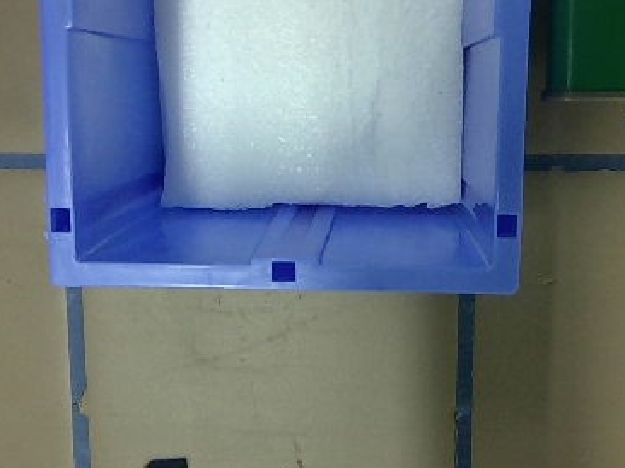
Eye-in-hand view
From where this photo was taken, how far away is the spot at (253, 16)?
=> 423 millimetres.
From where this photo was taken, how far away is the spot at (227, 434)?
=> 508 millimetres.
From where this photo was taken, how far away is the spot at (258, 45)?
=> 425 millimetres.
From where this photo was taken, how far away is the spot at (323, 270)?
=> 340 millimetres.
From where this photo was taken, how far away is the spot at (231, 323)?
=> 493 millimetres.
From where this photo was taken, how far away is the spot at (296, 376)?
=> 497 millimetres.
